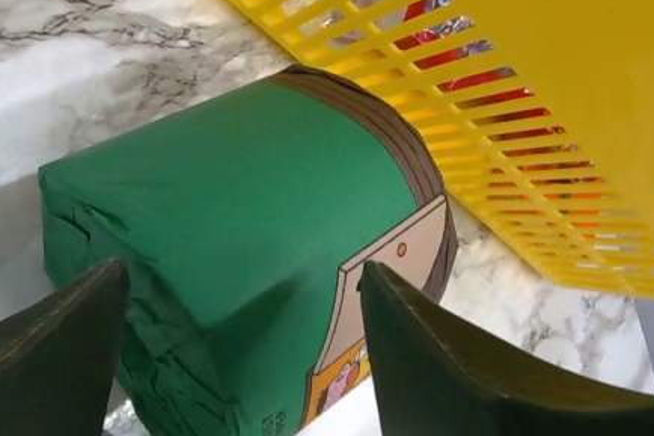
Prompt: How far would my fingertips travel in a straight line to get to the green snack bag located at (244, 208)? [centimeters]
Response: 2

